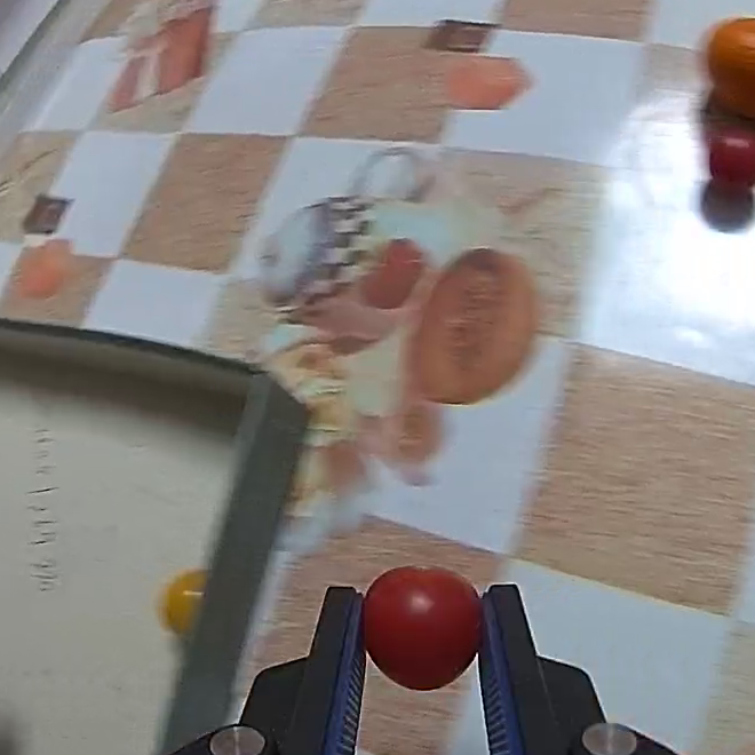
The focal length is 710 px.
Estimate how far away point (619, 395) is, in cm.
19.5
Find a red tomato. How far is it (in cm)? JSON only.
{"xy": [419, 625], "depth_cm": 11.0}
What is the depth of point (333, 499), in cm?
21.1
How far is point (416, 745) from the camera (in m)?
0.182
